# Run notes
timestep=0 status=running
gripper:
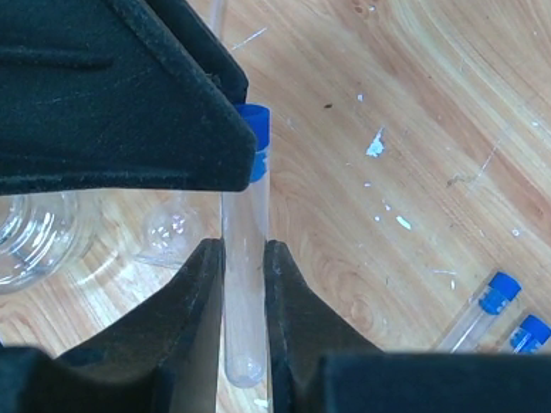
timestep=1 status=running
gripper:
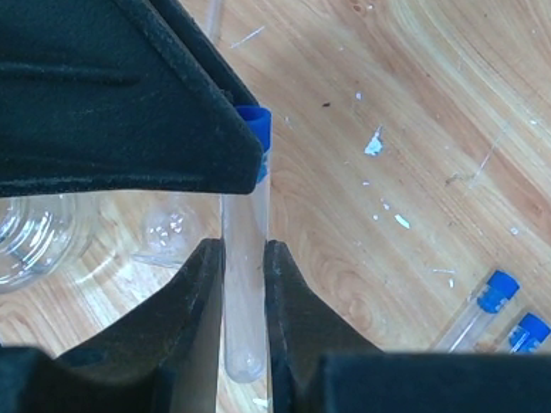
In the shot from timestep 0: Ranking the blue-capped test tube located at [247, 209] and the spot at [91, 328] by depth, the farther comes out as the spot at [91, 328].
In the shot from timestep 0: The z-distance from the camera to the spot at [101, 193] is 30.7 centimeters.
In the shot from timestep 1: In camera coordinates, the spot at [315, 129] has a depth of 29.4 centimeters.
